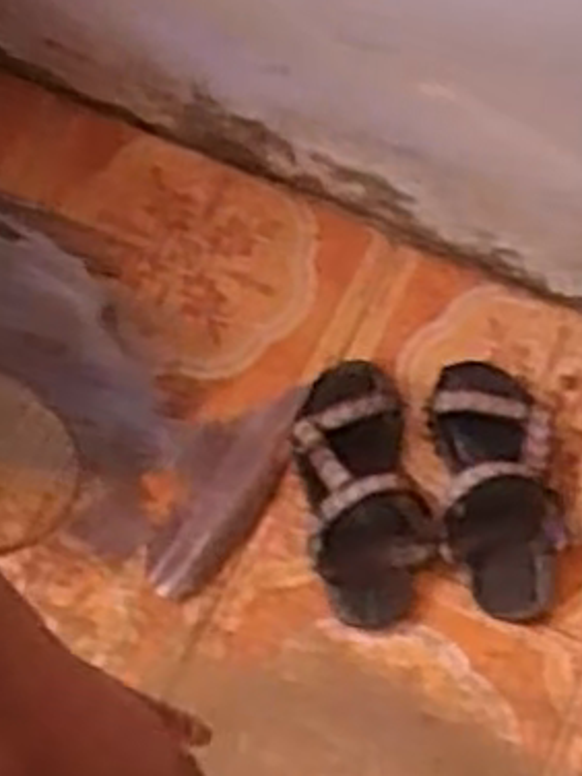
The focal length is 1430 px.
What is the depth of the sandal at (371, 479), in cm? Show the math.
Endpoints: (331, 367), (395, 625)
True span ≈ 26.3 cm
Span in the image = √((395 − 331)² + (625 − 367)²) = 266 px
Depth = focal length × true span ÷ span in the image = 1430 × 26.3 ÷ 266 = 141.4 cm
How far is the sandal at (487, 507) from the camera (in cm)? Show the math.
Endpoints: (481, 361), (516, 622)
True span ≈ 26.5 cm
Span in the image = √((516 − 481)² + (622 − 361)²) = 263 px
Depth = focal length × true span ÷ span in the image = 1430 × 26.5 ÷ 263 = 144.1 cm
